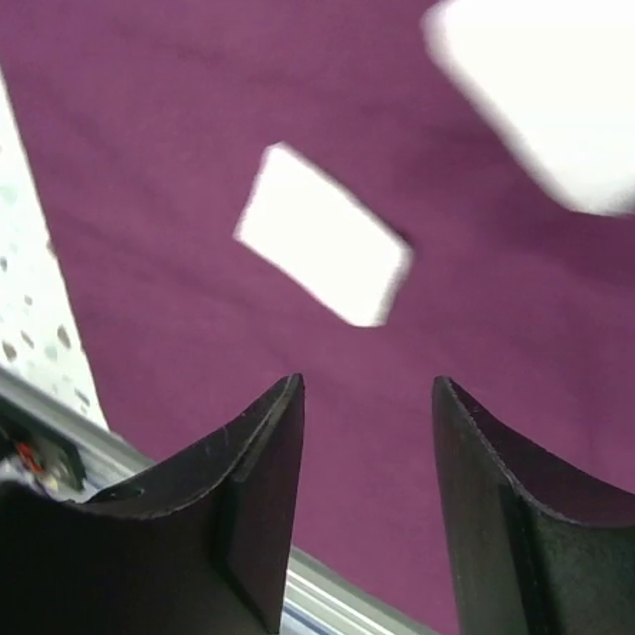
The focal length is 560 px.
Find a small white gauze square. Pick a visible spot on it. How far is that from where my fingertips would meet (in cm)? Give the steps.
Where the fingertips would meet: at (366, 388), depth ≈ 14.9 cm
Small white gauze square: at (305, 225), depth ≈ 21.4 cm
Forward = object depth - fingertip depth = 21.4 - 14.9 = 6.5 cm
Right of the fingertips ≈ -2.4 cm
Down from the fingertips ≈ -5.4 cm
Straight-line distance = √(forward² + right² + down²) = √(6.5² + (-2.4)² + (-5.4)²) = 8.8 cm
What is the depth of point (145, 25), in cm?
19.9
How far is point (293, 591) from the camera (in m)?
0.42
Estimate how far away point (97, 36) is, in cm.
21.2
